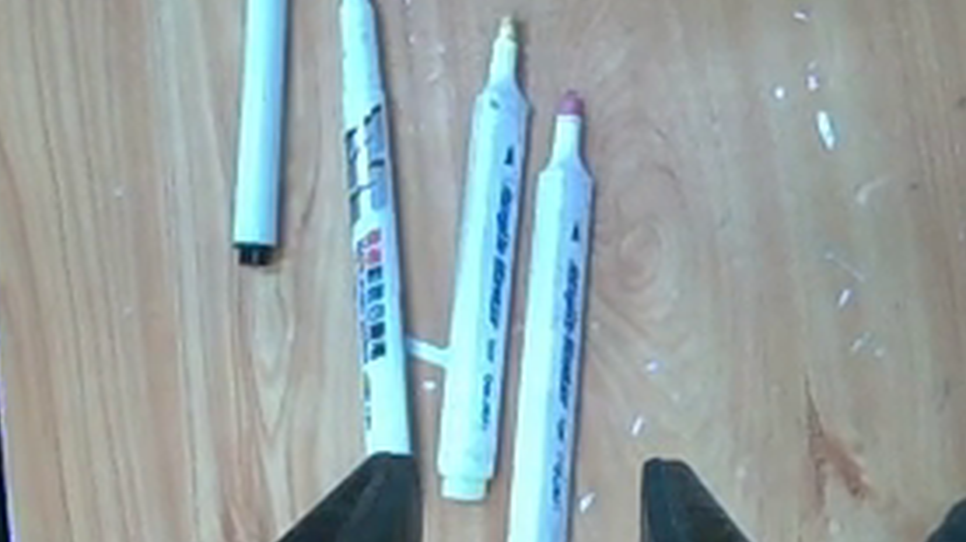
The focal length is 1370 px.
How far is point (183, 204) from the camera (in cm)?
33.5
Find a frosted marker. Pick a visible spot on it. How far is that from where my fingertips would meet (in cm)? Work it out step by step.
Where the fingertips would meet: pixel (526, 495), depth ≈ 14.9 cm
Frosted marker: pixel (498, 117), depth ≈ 31.1 cm
Ahead = object depth - fingertip depth = 31.1 - 14.9 = 16.2 cm
Right of the fingertips ≈ -1.3 cm
Down from the fingertips ≈ -6.5 cm
Total distance = sqrt(ahead^2 + right^2 + down^2) = sqrt(16.2^2 + (-1.3)^2 + (-6.5)^2) = 17.5 cm
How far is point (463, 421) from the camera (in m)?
0.308
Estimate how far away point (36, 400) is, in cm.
33.9
